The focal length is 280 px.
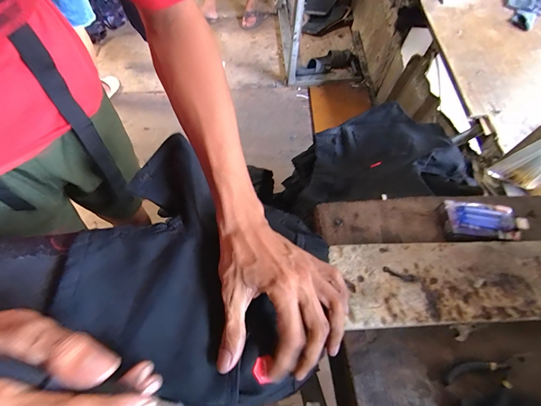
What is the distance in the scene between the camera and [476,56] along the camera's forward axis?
44.02 inches

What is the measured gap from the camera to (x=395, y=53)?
4.859ft

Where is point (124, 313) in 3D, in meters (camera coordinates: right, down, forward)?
(-0.142, 0.108, 0.270)

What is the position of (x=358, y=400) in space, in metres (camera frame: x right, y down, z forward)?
(0.087, 0.197, 0.276)

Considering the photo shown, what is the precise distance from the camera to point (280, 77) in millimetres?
1862

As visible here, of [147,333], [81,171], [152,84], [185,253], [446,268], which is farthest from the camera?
[152,84]

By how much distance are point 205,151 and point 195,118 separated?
3.8 cm

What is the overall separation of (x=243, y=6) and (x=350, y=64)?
106.7cm

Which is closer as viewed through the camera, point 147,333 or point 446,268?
point 147,333

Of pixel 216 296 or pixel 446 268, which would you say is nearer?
pixel 216 296

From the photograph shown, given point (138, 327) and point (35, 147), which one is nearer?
point (138, 327)

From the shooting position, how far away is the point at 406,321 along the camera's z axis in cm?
29.9

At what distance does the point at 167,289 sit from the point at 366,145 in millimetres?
619

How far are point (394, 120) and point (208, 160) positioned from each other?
0.66 meters

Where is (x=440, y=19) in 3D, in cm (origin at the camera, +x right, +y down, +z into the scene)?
(72.2, -77.8, 117.5)

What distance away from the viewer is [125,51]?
6.765 feet

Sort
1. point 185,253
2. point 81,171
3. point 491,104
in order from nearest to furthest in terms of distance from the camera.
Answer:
point 185,253, point 81,171, point 491,104

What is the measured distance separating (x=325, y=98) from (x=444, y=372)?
5.462 ft

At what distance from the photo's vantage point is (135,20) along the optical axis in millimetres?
1611

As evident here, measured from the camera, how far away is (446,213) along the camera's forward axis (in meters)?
0.38

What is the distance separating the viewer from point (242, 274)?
0.26m

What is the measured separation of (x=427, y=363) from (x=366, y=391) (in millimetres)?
76

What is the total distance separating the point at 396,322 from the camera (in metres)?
0.30
